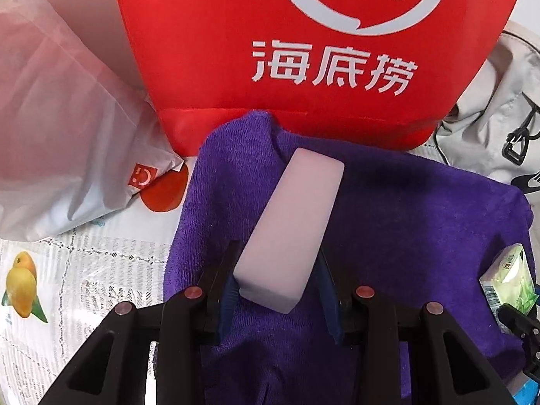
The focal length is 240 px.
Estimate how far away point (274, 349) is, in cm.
12.0
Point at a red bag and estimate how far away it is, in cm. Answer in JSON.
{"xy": [354, 28], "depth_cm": 9.2}
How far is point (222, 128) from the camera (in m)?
0.14
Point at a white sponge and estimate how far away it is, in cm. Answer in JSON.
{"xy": [276, 261], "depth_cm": 9.3}
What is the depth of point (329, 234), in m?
0.16
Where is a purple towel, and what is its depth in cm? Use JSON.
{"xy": [418, 228], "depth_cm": 17.1}
